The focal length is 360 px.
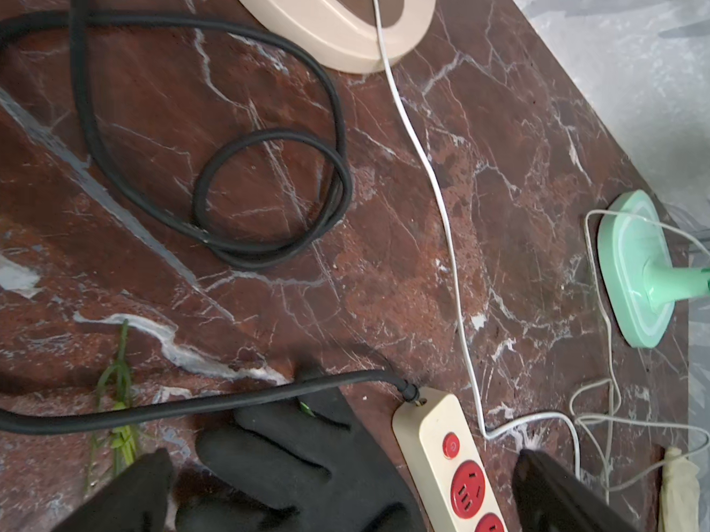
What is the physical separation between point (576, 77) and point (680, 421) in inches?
21.26

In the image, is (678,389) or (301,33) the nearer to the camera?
(301,33)

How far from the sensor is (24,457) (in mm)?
153

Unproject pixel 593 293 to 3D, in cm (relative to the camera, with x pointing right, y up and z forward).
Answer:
(30.7, -3.3, 47.8)

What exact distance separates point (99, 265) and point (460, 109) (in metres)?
0.33

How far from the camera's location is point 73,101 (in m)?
0.18

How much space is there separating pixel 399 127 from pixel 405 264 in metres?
0.11

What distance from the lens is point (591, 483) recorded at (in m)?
0.42

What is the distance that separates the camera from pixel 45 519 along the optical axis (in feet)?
0.51

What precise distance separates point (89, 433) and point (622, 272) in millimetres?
578

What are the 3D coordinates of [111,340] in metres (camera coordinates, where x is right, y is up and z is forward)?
(-0.123, -0.035, 0.177)

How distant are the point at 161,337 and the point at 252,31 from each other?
189 millimetres

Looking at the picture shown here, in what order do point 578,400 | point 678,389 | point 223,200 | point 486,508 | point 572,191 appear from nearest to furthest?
point 223,200 → point 486,508 → point 578,400 → point 572,191 → point 678,389

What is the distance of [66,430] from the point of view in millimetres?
149

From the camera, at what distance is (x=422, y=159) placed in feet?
1.00

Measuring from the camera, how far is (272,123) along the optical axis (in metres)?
0.24

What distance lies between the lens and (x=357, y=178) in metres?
0.28

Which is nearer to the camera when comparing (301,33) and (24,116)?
(24,116)

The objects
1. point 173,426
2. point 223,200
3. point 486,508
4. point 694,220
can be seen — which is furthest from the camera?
point 694,220

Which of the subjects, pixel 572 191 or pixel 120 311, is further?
pixel 572 191

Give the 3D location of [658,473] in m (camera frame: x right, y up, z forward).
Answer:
(0.435, -0.280, 0.534)

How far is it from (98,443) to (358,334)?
16.0 cm

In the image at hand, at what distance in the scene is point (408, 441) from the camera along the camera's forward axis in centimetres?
25.9
